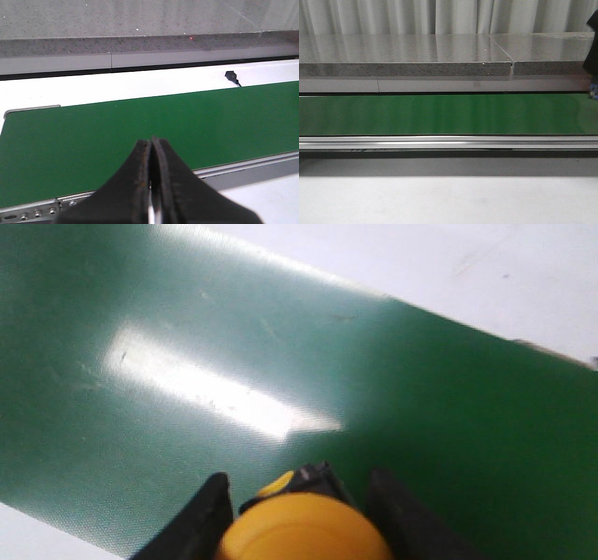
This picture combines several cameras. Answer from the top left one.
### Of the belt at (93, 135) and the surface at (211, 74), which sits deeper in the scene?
surface at (211, 74)

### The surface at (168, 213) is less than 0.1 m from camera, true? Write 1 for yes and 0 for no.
1

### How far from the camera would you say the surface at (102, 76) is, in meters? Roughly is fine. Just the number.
0.55

